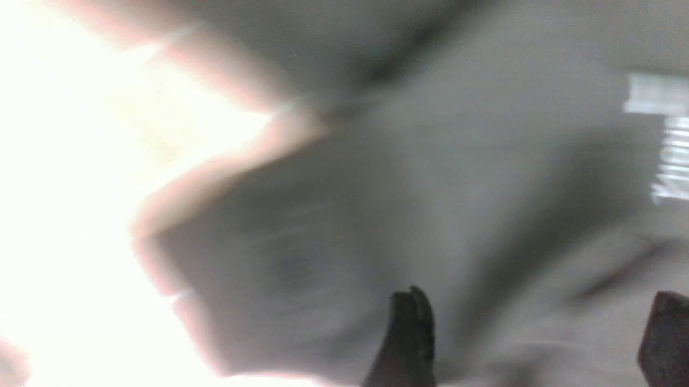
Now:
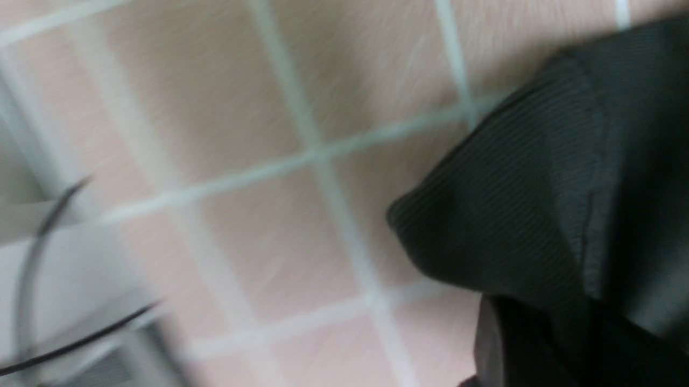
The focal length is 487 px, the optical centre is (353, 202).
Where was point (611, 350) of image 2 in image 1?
on the gripper
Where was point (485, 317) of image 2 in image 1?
on the gripper
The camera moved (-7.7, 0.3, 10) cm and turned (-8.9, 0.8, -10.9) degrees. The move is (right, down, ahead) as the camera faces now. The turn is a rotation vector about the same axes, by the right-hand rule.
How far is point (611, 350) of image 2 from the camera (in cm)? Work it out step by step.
In image 1: it moves with the camera, so can't triangulate
Estimated depth ≈ 8.8 cm
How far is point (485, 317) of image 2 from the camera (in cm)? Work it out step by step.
In image 1: it moves with the camera, so can't triangulate
Estimated depth ≈ 10.2 cm
